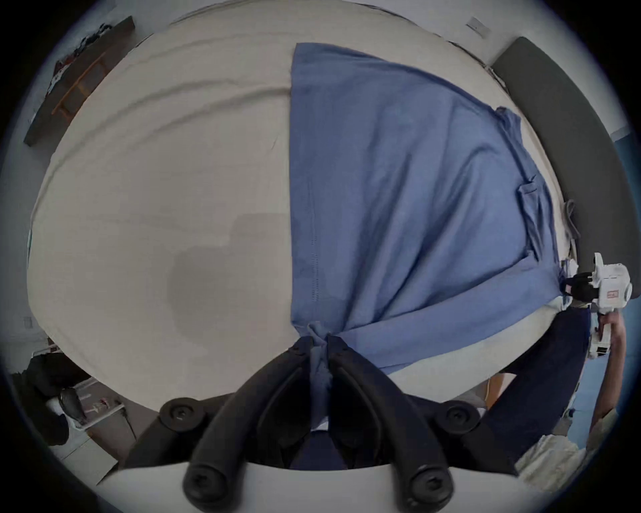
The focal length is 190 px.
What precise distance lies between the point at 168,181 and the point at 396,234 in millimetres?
210

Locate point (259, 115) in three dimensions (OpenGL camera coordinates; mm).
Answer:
(-62, 144, -151)

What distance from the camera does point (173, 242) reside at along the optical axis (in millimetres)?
129

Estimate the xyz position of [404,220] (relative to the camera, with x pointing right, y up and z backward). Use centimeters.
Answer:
(6.8, 3.0, -14.5)

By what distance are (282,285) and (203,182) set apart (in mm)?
114

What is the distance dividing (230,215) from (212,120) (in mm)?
118

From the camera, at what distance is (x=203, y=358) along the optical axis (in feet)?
0.414

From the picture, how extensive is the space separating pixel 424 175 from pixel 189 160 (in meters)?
0.220

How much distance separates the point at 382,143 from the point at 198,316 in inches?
8.67

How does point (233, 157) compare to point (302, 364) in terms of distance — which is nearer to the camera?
point (302, 364)

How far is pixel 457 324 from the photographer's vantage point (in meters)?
0.139

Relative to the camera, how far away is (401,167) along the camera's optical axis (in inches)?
5.85

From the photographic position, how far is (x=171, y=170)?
13.3 cm

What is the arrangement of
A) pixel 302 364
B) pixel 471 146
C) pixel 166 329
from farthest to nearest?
pixel 471 146 → pixel 166 329 → pixel 302 364

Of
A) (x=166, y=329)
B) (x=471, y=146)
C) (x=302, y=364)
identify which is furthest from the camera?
(x=471, y=146)

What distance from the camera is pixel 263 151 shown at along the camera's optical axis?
148 millimetres

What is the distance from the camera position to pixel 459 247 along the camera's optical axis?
0.145m

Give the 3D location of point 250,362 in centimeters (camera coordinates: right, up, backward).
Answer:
(-5.7, -8.5, -13.2)

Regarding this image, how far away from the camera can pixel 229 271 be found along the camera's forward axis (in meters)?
0.136

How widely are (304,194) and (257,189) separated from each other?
3.9cm

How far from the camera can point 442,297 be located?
14.4cm
